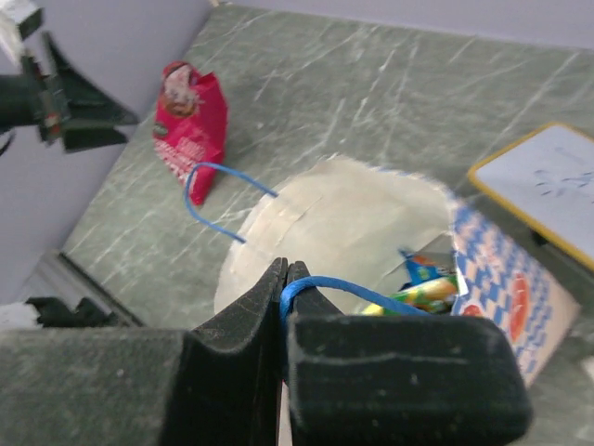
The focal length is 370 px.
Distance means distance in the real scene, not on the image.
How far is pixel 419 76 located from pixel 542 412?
1.686 feet

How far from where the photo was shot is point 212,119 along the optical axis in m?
0.640

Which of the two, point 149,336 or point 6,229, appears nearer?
point 149,336

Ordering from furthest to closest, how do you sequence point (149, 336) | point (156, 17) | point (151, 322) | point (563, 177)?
point (156, 17) → point (151, 322) → point (563, 177) → point (149, 336)

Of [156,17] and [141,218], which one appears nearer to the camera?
[141,218]

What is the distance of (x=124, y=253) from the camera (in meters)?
0.741

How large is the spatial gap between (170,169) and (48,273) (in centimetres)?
36.4

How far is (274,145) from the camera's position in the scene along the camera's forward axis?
0.687 meters

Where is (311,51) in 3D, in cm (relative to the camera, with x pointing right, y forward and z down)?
(1.5, 73.1, -33.9)

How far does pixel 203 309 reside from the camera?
628 millimetres

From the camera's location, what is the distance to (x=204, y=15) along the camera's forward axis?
0.922 meters

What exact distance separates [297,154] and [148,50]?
482 mm

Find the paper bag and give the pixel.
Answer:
(343, 218)

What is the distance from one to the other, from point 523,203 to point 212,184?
0.532 m

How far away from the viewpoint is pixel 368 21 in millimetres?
703

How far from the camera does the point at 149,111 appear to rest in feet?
2.844

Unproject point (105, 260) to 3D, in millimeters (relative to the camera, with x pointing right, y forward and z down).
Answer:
(-415, 756, 84)

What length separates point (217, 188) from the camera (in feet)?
2.312
